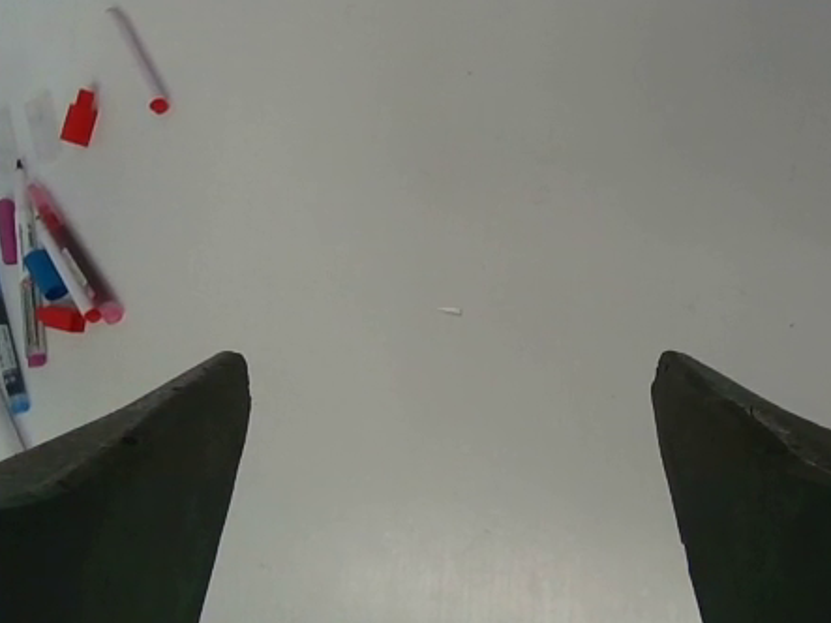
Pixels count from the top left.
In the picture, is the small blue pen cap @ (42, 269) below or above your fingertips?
above
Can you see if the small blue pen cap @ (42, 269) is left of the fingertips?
yes
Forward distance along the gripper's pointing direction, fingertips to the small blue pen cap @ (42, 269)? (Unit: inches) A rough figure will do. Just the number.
8
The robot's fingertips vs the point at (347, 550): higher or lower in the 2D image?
higher
